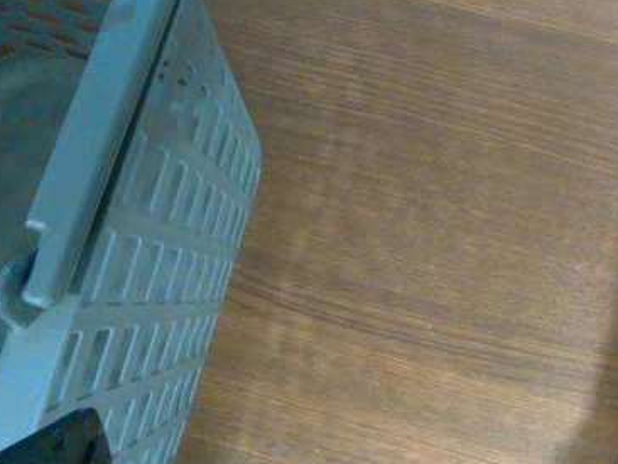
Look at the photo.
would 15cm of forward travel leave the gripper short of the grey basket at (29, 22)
Yes.

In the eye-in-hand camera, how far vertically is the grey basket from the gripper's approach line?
I'd say 4.3cm up.

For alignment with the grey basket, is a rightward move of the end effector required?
No.

